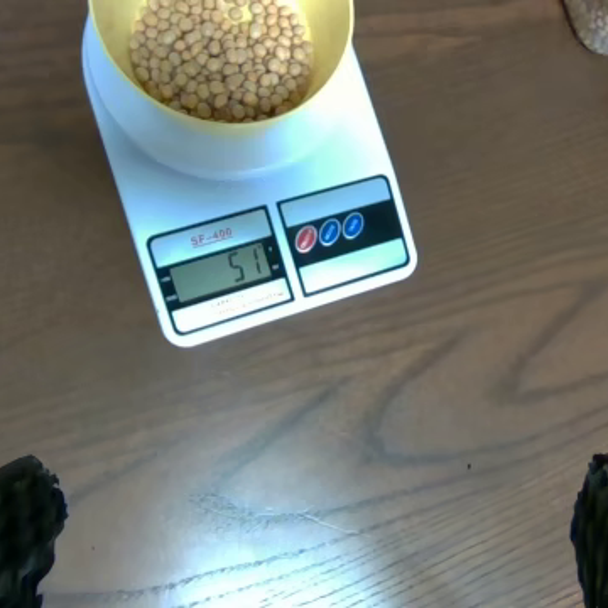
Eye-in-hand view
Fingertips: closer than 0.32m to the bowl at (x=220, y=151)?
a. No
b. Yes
b
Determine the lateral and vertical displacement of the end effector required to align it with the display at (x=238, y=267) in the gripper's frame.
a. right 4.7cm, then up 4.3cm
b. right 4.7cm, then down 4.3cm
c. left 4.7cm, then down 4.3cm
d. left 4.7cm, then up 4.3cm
c
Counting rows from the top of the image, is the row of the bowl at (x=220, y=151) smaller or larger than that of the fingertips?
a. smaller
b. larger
a
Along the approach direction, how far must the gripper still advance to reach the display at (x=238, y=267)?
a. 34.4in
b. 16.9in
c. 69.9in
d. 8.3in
d
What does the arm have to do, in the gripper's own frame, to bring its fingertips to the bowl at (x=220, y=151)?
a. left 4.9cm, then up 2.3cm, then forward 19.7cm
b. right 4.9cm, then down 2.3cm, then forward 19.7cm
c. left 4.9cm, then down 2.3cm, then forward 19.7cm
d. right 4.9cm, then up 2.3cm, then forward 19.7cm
a
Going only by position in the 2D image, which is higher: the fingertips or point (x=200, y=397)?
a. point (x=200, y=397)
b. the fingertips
a
